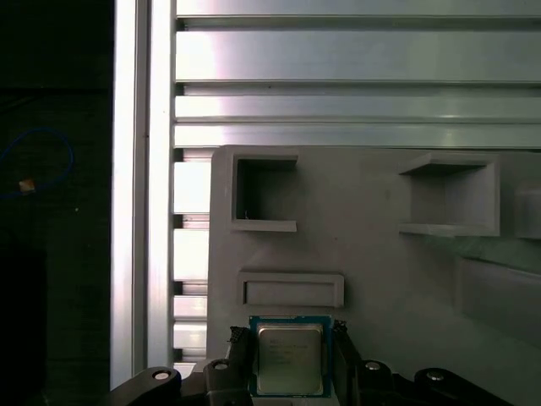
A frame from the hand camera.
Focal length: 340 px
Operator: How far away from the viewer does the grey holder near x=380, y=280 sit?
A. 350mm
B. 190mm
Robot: B.
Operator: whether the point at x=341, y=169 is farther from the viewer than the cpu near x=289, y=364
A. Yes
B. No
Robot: A.
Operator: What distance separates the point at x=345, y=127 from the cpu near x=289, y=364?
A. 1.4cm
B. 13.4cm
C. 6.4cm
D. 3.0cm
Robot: B.
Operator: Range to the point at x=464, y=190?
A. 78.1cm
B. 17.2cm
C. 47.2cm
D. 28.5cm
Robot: B.
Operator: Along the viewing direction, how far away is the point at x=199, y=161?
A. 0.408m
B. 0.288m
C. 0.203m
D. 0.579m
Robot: C.
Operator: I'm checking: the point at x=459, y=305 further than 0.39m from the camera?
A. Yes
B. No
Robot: B.
